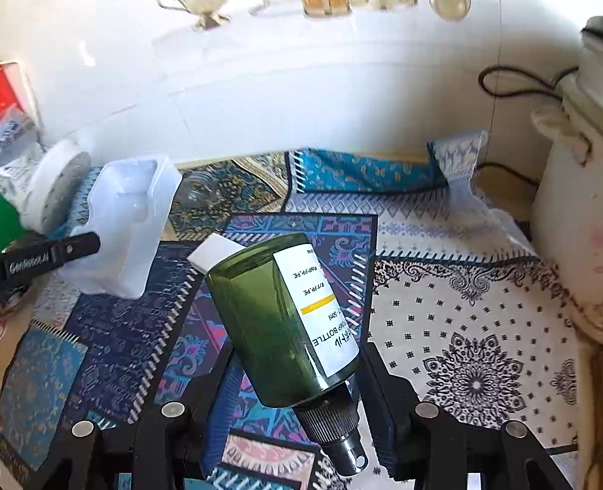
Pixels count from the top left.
closer one (point x=102, y=48, point x=97, y=198) = point x=97, y=198
nearer to lens (point x=94, y=86 / point x=288, y=19) = point x=288, y=19
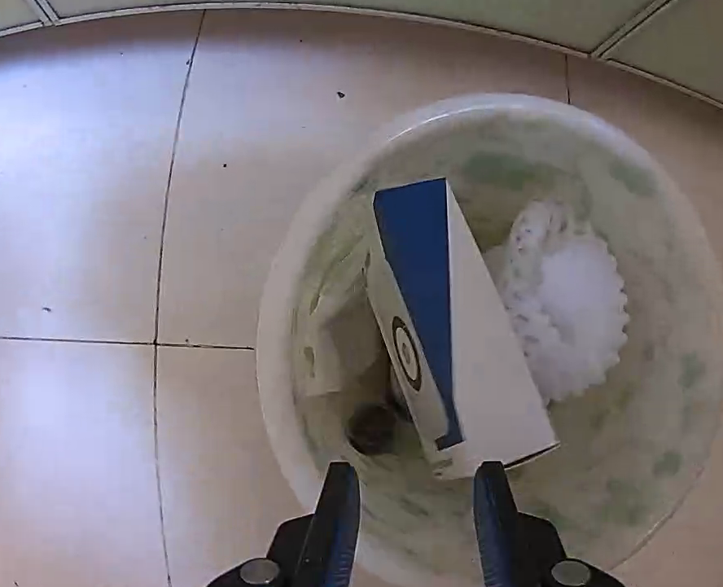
closer one (point x=158, y=340, point x=321, y=563) = point x=321, y=563
